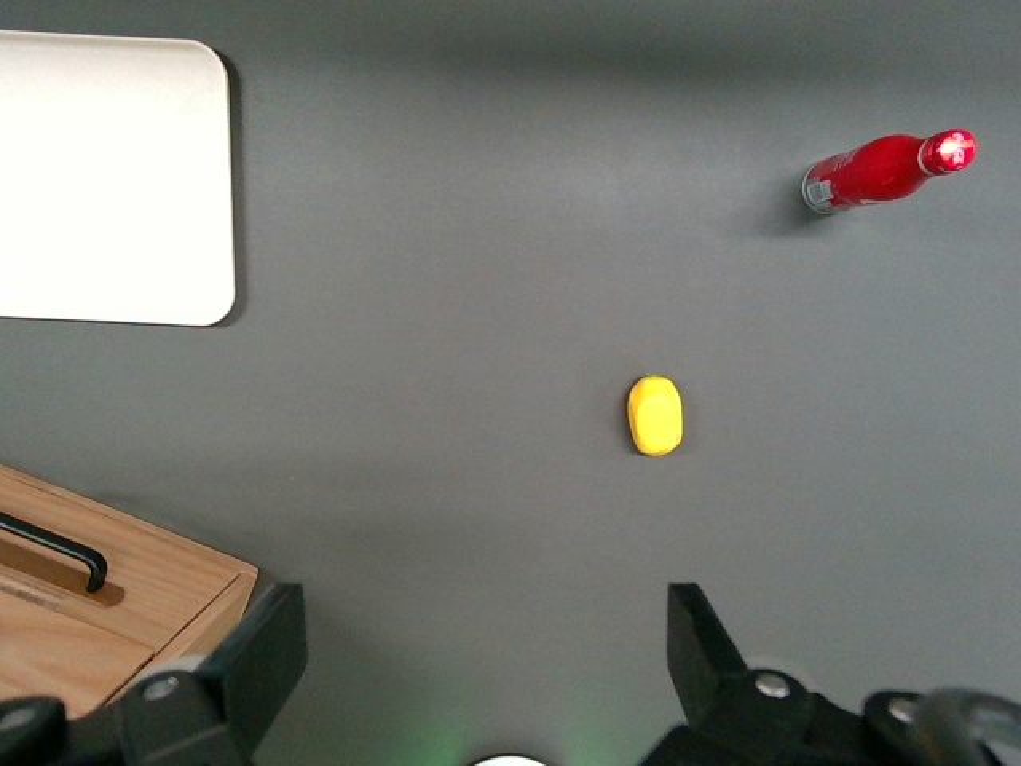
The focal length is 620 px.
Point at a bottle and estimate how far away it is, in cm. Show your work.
Location: (887, 168)
Edges: (881, 137), (896, 197)
Size in pixels = √((896 − 881)² + (197 − 137)²) = 62 px
True size ≈ 4.9 cm
Depth = focal length × true size / size in pixels = 620 × 4.9 / 62 = 49.0 cm
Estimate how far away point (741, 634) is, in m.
0.678
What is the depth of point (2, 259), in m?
0.608
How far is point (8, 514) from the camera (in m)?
0.531
